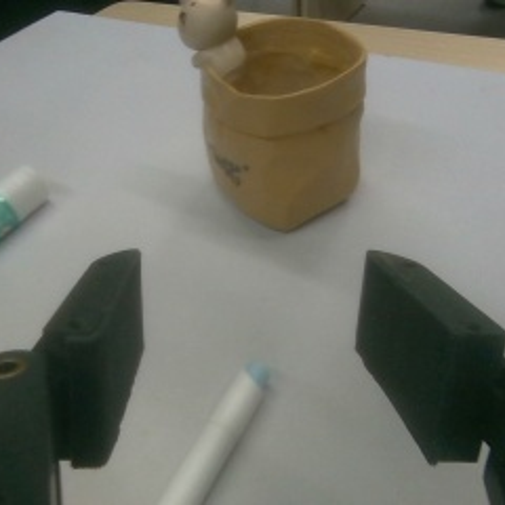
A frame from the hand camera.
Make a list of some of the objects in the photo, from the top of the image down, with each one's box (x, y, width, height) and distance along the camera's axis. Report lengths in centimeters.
- brown pot: [202, 19, 164, 212], 19.0 cm
- white marker: [160, 362, 109, 143], 15.6 cm

